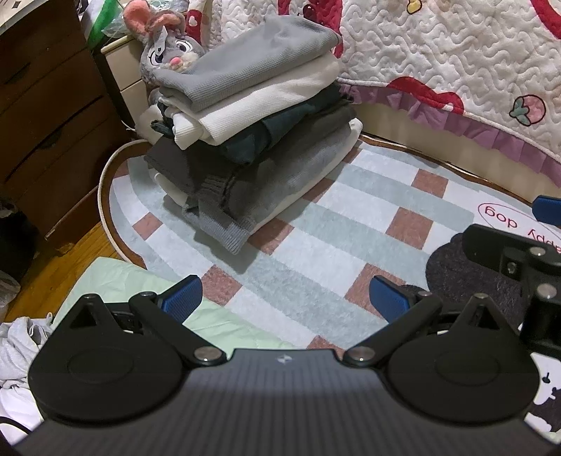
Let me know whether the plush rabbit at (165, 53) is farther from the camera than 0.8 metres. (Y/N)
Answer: N.
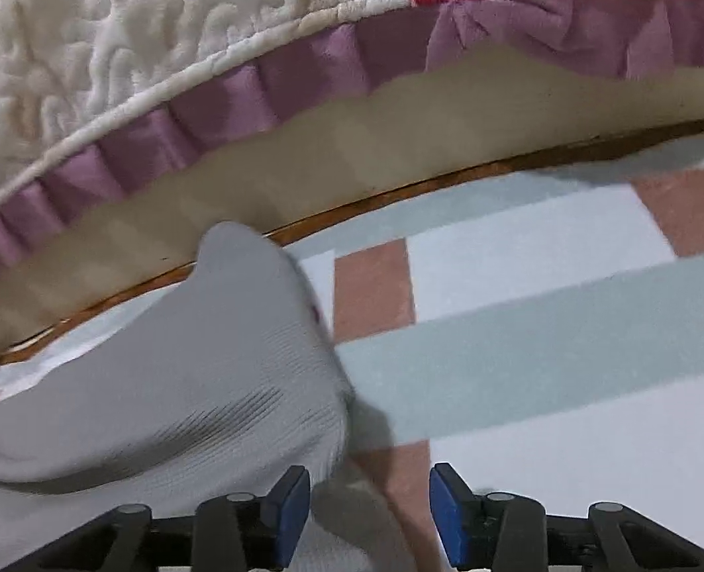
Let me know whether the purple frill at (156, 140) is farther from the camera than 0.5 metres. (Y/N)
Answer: N.
